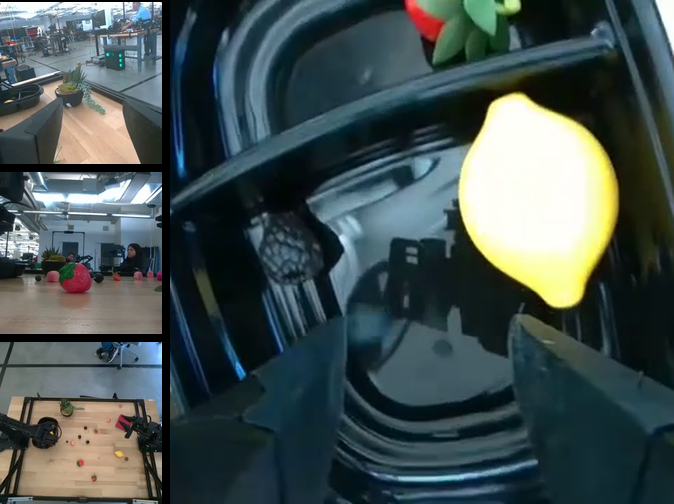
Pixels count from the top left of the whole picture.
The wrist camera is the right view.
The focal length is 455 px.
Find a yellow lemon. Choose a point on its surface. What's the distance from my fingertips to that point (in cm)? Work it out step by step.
Where the fingertips would meet: pixel (416, 336), depth ≈ 11.0 cm
Yellow lemon: pixel (538, 198), depth ≈ 11.7 cm
Ahead = object depth - fingertip depth = 11.7 - 11.0 = 0.7 cm
Right of the fingertips ≈ 3.2 cm
Down from the fingertips ≈ -3.4 cm
Distance = sqrt(ahead^2 + right^2 + down^2) = sqrt(0.7^2 + 3.2^2 + (-3.4)^2) = 4.7 cm
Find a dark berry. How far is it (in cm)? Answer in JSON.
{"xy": [289, 248], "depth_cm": 16.4}
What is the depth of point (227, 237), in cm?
16.7
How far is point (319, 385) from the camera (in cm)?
9.0
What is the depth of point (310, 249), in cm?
16.6
